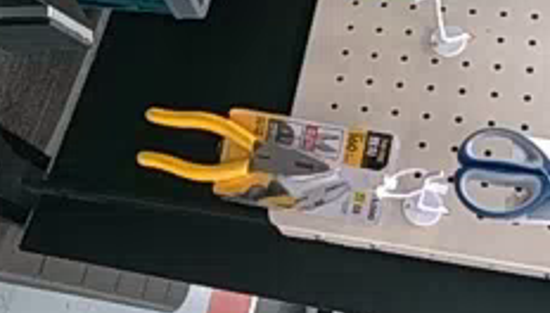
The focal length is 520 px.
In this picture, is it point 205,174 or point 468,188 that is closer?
point 205,174

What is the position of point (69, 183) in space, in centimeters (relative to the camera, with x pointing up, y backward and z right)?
(-3.0, -56.2, -21.4)

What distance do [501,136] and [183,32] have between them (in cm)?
38.9

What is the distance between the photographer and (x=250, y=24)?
59.7 cm

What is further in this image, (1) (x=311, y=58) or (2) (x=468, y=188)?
(1) (x=311, y=58)

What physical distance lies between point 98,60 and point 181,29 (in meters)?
0.105

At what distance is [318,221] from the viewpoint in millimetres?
455

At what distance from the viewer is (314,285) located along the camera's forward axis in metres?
0.474

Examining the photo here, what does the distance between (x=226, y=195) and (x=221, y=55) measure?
0.243 metres

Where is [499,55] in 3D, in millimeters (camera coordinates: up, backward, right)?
(94, -471, 210)

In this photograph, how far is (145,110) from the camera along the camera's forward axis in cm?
59.3

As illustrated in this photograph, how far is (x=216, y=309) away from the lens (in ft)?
10.584

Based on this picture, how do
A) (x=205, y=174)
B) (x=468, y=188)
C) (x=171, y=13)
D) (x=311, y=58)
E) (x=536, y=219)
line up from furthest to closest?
(x=171, y=13) > (x=311, y=58) > (x=468, y=188) > (x=205, y=174) > (x=536, y=219)

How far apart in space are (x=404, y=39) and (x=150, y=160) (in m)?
0.267

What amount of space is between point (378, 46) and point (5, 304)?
1558 mm

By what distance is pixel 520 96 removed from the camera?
0.452m

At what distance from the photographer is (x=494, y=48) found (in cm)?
47.5

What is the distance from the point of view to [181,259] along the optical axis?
51.3cm

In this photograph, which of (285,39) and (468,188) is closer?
(468,188)

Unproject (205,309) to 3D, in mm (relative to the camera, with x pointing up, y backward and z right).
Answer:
(-883, -2956, -397)

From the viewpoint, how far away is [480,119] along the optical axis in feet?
1.487

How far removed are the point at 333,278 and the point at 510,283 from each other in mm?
160

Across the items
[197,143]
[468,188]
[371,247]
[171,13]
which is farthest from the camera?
[171,13]
